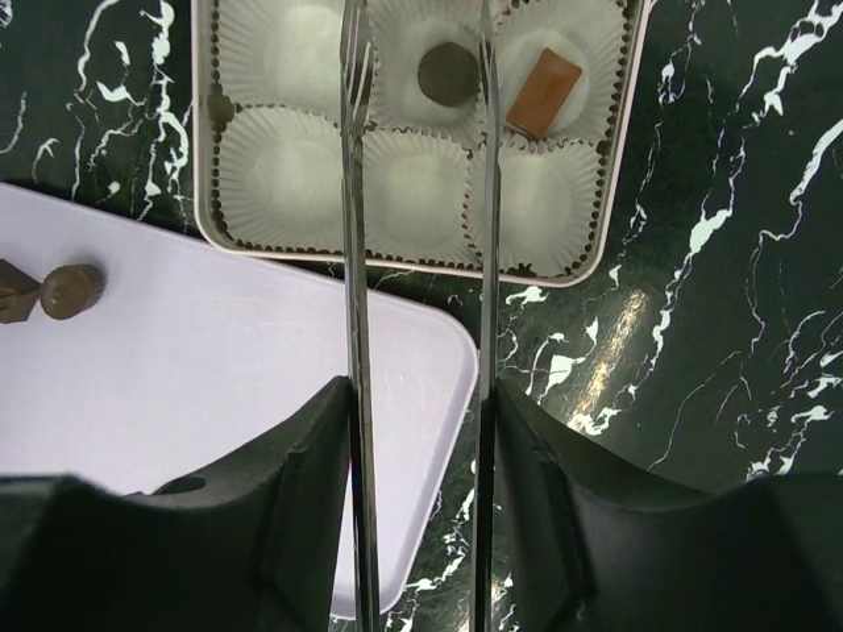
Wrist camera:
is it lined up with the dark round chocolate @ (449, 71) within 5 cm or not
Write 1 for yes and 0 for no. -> 1
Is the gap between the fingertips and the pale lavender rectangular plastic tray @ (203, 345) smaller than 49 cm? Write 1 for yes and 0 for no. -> 1
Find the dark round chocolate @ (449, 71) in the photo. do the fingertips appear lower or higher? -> lower
